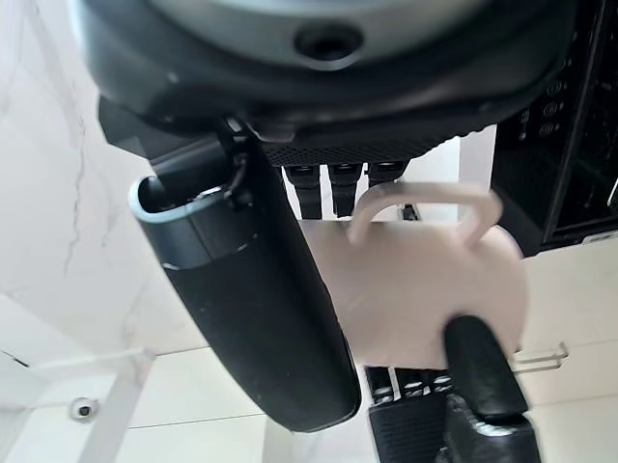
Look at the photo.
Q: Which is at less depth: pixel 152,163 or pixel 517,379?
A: Pixel 152,163.
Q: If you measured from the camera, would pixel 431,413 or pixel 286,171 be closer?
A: Pixel 286,171.
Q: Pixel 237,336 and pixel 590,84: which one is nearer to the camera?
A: Pixel 237,336.
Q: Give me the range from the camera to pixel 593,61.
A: ~0.308 m.
